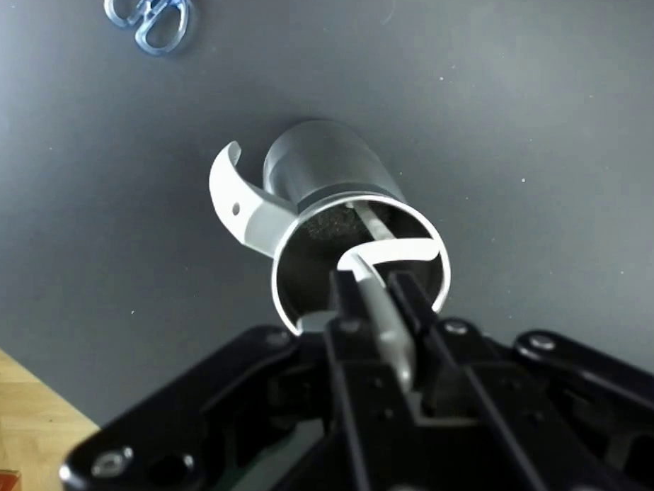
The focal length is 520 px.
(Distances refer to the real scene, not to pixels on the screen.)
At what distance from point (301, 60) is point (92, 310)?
12.12 inches

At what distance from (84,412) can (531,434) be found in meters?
0.55

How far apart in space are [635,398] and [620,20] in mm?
448

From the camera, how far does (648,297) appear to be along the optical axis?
0.55 meters

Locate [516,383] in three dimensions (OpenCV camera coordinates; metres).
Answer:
(0.036, 0.026, 0.102)

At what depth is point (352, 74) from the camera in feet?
1.46

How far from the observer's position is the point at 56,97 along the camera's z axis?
424 mm

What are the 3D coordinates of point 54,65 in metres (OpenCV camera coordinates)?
(-0.227, -0.150, 0.415)

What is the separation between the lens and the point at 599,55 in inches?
18.23

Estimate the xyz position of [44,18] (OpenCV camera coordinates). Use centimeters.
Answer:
(-22.9, -18.3, 40.3)

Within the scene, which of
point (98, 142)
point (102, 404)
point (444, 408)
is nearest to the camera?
point (444, 408)

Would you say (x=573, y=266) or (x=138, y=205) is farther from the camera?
(x=573, y=266)

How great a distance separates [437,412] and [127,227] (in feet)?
1.33

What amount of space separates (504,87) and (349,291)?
14.71 inches

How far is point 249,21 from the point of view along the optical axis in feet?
1.38

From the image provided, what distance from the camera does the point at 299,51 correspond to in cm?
43.4

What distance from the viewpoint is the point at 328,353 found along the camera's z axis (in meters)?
0.12

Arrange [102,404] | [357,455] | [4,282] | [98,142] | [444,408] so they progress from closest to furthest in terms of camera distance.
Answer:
[357,455] → [444,408] → [98,142] → [4,282] → [102,404]

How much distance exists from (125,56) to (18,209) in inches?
6.76

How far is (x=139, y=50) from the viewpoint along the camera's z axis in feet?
1.38

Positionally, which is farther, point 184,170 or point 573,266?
point 573,266

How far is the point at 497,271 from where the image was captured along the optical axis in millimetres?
524
